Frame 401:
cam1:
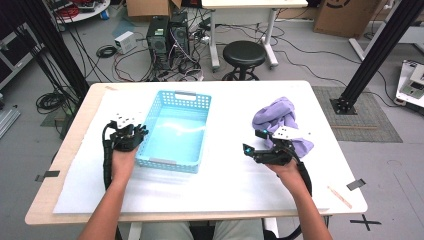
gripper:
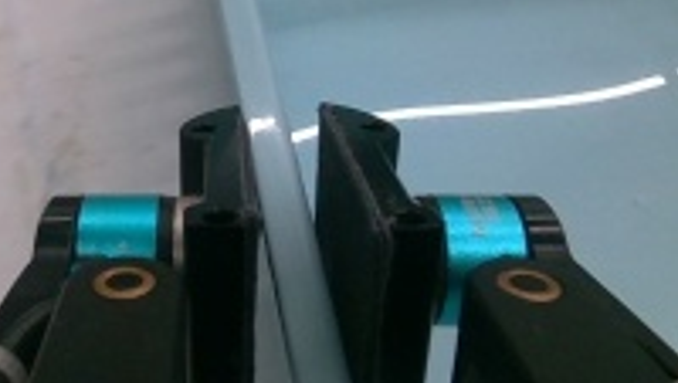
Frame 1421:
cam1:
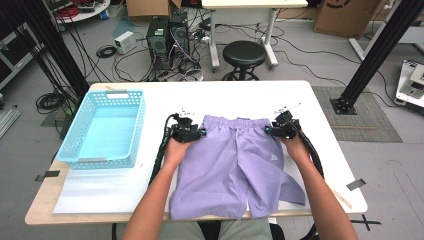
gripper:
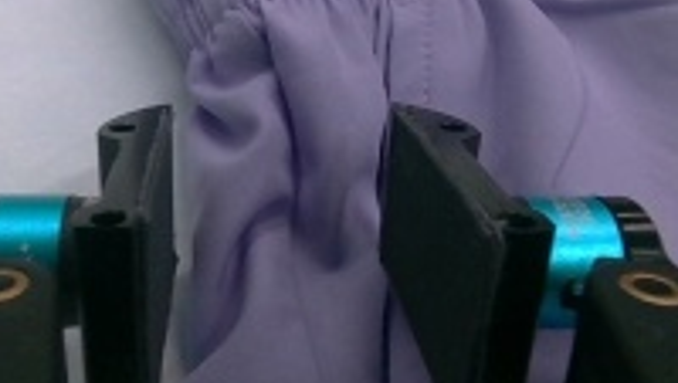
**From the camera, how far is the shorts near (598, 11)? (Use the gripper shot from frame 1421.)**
From the lens, the shorts near (598, 11) are about 0.157 m away.

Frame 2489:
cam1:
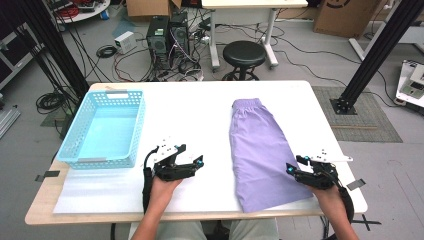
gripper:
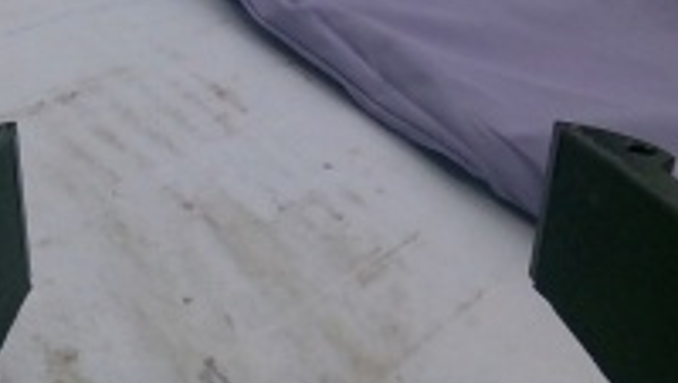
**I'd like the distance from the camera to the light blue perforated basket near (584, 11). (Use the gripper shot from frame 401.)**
The light blue perforated basket near (584, 11) is at a depth of 0.243 m.

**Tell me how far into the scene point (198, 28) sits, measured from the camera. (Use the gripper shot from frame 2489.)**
Measured from the camera, point (198, 28) is 0.260 m away.

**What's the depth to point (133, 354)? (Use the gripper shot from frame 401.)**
Relative to the camera, point (133, 354) sits at a depth of 0.061 m.

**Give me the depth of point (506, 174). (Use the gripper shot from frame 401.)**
The distance from the camera to point (506, 174) comes out to 0.202 m.

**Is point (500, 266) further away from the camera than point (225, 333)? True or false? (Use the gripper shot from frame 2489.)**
true

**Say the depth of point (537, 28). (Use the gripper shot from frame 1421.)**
From the look of it, point (537, 28) is 0.143 m from the camera.

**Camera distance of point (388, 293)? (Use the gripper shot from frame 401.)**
The range from the camera to point (388, 293) is 0.080 m.

